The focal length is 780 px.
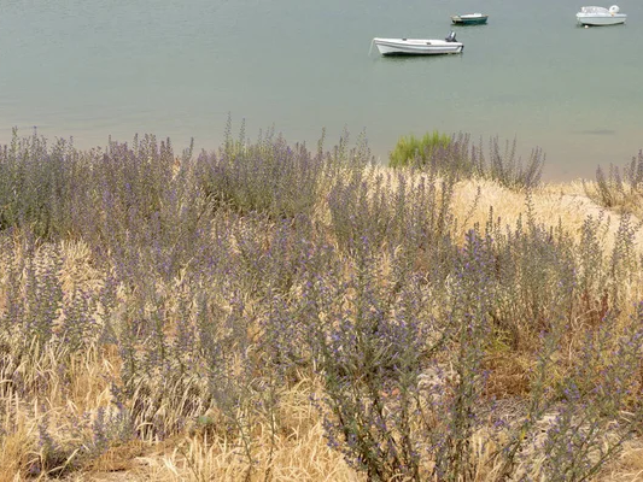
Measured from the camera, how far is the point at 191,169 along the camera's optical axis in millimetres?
7068

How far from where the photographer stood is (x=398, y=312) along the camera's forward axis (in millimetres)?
3675

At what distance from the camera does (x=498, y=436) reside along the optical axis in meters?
3.10

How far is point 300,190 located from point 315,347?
3688 mm

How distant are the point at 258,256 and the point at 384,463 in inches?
88.3

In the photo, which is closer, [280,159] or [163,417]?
[163,417]

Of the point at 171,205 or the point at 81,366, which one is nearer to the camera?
the point at 81,366

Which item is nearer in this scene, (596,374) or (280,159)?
(596,374)

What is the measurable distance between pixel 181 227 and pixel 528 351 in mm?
2413

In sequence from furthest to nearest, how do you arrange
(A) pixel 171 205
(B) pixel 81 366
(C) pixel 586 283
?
(A) pixel 171 205
(C) pixel 586 283
(B) pixel 81 366

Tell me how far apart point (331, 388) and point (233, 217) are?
3.96 metres

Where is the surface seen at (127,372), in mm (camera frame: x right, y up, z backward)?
(-866, -589, -3469)

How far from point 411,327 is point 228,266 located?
199 cm

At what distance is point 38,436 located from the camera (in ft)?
10.5

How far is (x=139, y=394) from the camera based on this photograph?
355 centimetres

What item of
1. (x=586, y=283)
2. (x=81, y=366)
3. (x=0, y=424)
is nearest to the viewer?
(x=0, y=424)

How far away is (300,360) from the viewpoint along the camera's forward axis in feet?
11.7

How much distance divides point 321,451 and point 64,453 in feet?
3.47

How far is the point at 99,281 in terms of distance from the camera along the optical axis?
4848 millimetres

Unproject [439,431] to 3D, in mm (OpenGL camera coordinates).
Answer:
(389, -630, -2574)

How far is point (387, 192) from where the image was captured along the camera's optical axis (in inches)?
254

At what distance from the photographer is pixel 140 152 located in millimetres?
6659

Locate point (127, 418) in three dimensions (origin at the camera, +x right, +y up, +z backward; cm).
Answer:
(-79, -72, -317)
